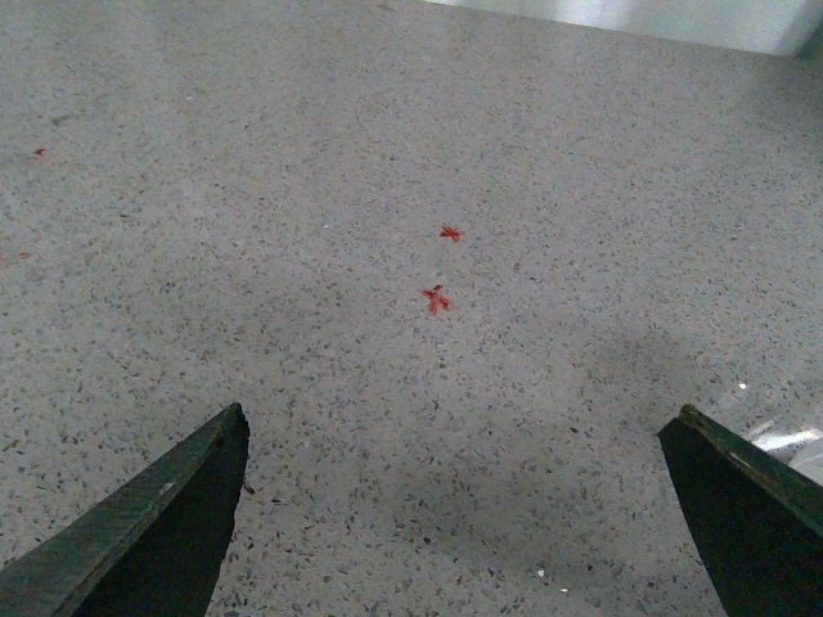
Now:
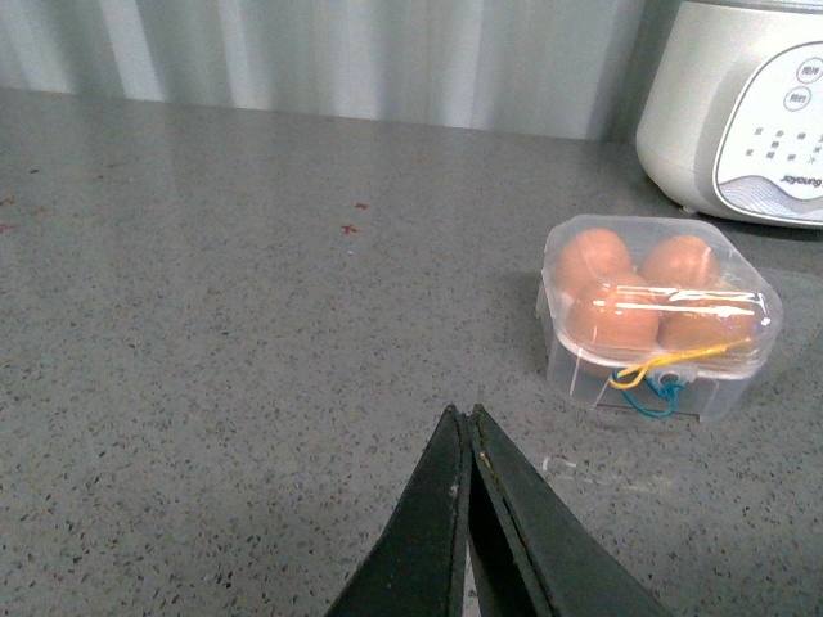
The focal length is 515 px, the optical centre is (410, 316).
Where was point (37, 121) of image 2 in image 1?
out of view
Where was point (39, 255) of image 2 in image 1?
out of view
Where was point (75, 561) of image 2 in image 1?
out of view
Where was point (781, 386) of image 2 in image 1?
out of view
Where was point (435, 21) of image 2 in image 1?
out of view
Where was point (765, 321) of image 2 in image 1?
out of view
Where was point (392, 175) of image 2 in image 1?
[490, 145]
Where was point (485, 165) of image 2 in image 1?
[625, 116]
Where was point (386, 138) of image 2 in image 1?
[470, 48]
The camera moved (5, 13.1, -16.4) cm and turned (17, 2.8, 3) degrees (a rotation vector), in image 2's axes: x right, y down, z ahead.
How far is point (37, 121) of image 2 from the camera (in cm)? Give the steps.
In image 1: out of view, so can't triangulate
Depth by eye ≈ 60.5 cm
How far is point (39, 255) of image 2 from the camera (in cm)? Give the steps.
In image 1: out of view, so can't triangulate
Depth by eye ≈ 34.3 cm
